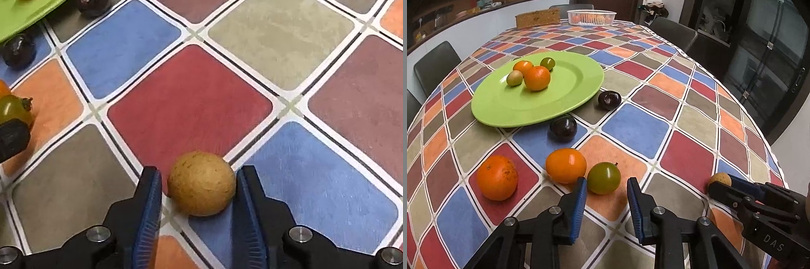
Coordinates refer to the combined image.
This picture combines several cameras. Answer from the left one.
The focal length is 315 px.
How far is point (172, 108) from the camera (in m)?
0.159
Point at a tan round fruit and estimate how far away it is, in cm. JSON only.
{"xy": [202, 183], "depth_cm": 11.0}
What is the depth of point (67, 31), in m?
0.226
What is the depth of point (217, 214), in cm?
12.1
